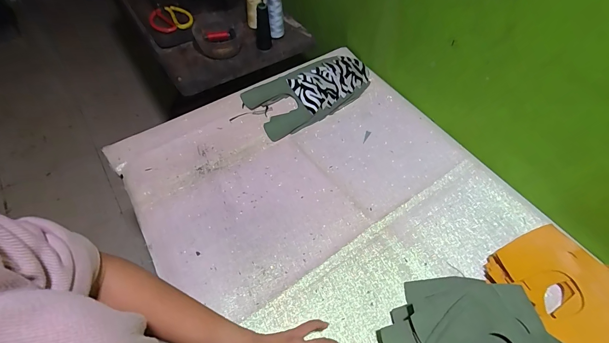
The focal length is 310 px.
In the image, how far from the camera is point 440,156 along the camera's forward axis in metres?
0.634

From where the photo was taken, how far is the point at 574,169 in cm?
50.2

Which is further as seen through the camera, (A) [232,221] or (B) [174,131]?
(B) [174,131]

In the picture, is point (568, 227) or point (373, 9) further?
point (373, 9)

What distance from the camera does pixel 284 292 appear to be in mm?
485

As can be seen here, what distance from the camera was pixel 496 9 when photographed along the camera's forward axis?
0.482 m

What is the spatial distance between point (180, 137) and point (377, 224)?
42.7cm

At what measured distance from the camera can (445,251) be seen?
527 millimetres

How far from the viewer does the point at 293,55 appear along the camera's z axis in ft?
2.767

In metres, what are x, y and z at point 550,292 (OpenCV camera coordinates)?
(0.389, 0.190, 0.489)

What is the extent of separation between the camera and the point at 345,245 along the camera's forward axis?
52.7 cm

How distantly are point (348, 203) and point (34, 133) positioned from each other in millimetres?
1664

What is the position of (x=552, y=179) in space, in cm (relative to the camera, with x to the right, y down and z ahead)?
(43.0, 1.4, 53.6)

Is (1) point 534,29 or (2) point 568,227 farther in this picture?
(2) point 568,227

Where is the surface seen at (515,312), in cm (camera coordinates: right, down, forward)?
(28.9, 19.2, 42.3)

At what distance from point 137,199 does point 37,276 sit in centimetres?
34.4

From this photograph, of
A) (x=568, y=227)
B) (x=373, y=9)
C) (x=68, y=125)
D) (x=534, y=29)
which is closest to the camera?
(x=534, y=29)

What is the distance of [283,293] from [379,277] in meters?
0.157

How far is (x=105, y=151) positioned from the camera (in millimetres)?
600

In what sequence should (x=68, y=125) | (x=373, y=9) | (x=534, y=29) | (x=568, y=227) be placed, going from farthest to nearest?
(x=68, y=125) > (x=373, y=9) > (x=568, y=227) > (x=534, y=29)

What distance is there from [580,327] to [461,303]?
0.602ft

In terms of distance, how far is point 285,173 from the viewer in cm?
60.9

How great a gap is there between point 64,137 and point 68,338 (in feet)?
5.524
